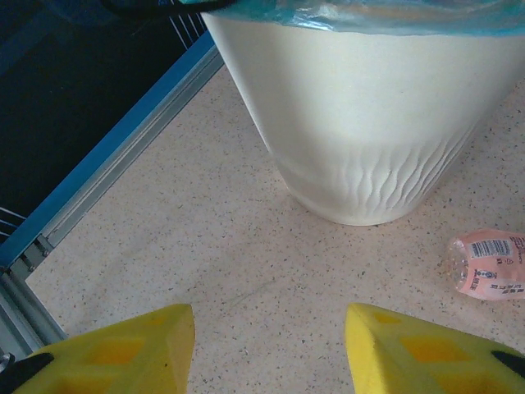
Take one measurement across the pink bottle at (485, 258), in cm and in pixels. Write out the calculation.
True span ≈ 6.8 cm
Edges: (485, 229), (485, 300)
Apparent span = 300 − 229 = 71 px
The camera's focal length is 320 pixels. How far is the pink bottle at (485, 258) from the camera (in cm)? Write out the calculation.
Distance = focal length × true span ÷ apparent span = 320 × 6.8 ÷ 71 = 30.6 cm
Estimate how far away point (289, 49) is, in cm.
16.1
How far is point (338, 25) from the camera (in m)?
0.133
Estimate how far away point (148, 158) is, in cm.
52.6
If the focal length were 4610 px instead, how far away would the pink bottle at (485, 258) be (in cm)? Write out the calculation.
Distance = focal length × true span ÷ apparent span = 4610 × 6.8 ÷ 71 = 441.5 cm
